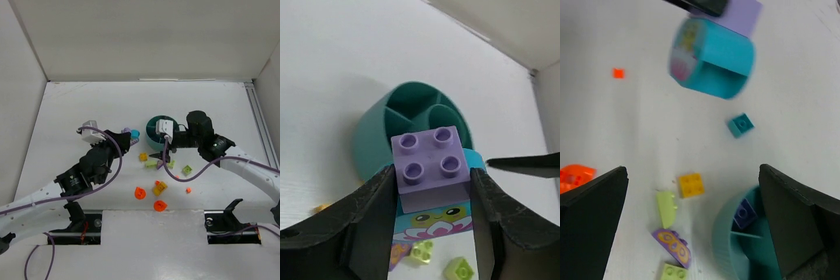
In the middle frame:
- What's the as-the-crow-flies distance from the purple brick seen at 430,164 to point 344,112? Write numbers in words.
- Three hundred twenty-one millimetres.
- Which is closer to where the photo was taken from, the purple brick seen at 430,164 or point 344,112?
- The purple brick seen at 430,164.
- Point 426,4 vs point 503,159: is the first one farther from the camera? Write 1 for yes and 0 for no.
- 1
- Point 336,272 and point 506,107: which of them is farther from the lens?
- Point 506,107.
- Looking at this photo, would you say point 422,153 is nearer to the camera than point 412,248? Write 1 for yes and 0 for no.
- 1
